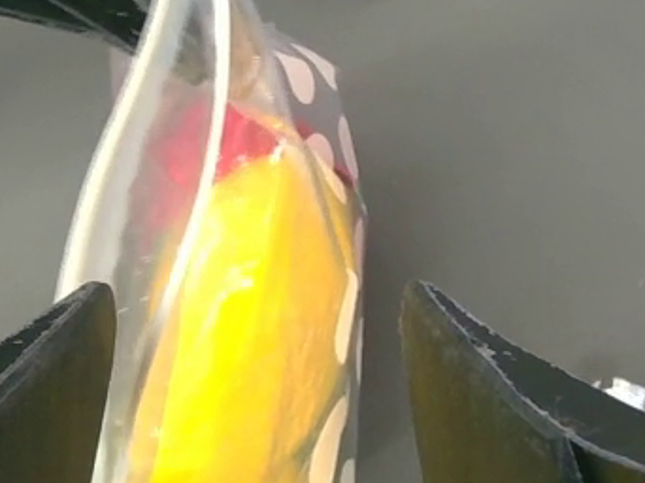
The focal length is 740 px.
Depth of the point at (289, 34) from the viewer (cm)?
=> ~44.6 centimetres
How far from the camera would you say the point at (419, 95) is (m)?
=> ~0.428 metres
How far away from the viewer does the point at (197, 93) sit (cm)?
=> ~15.2 centimetres
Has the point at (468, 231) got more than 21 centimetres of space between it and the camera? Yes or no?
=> Yes
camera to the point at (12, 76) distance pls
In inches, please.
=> ~17.8 inches
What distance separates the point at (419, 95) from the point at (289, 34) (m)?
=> ~0.088 metres
